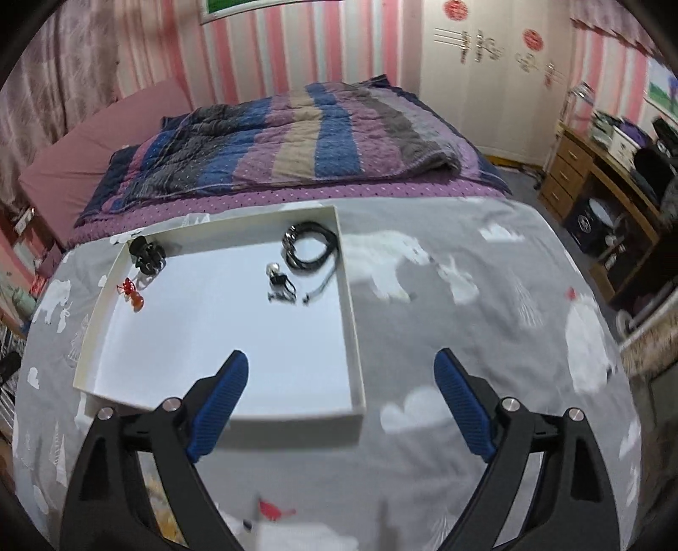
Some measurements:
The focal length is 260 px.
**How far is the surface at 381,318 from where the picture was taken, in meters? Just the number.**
0.254

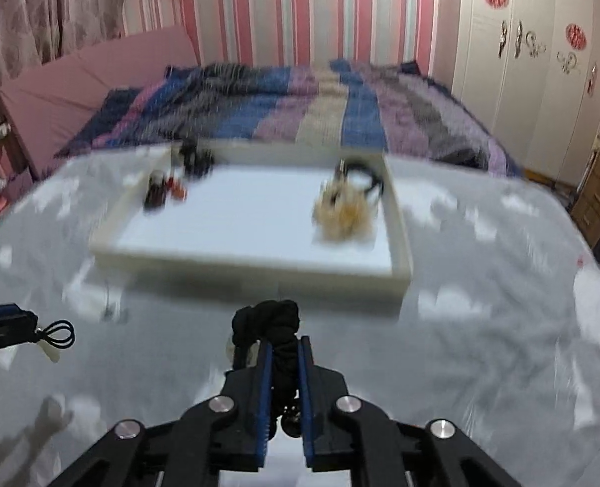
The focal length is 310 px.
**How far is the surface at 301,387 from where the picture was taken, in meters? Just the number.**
0.082

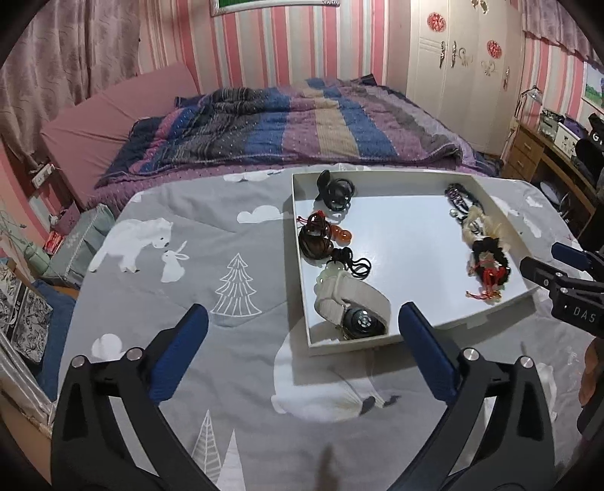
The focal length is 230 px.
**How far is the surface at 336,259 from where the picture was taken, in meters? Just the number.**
0.247

